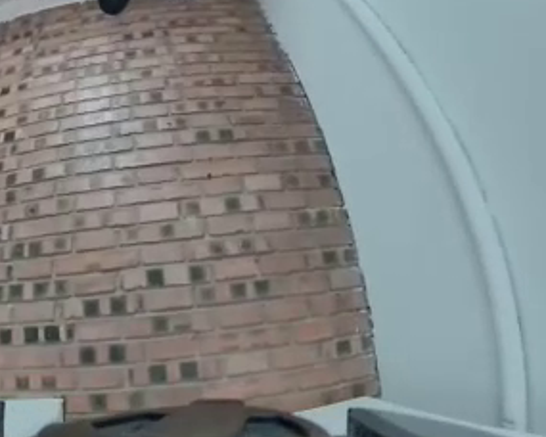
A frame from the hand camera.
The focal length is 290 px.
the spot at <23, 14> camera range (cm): 93.4
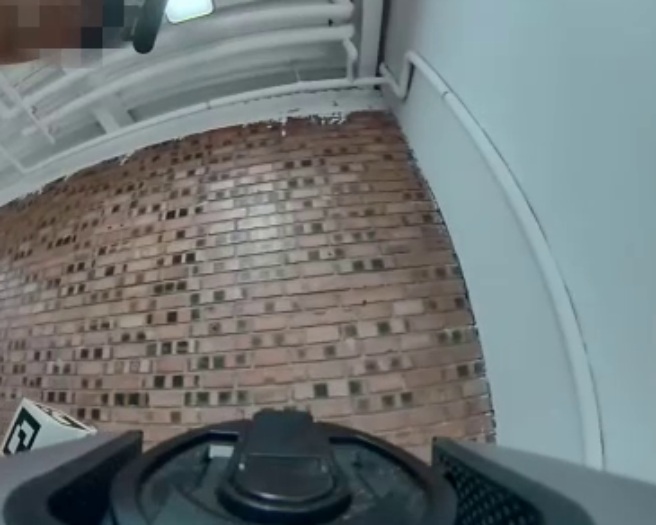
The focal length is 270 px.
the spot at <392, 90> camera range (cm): 136.5
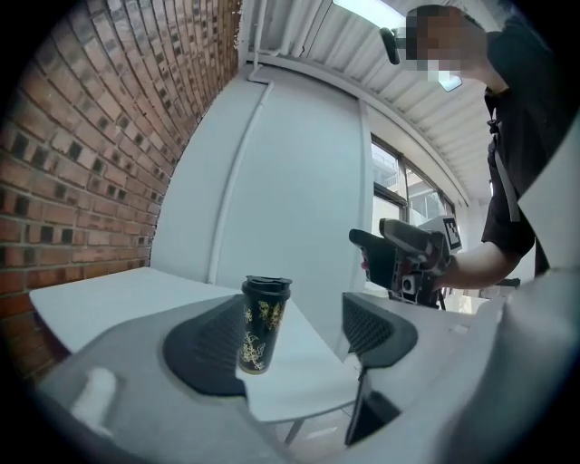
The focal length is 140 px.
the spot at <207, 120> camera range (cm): 71.6
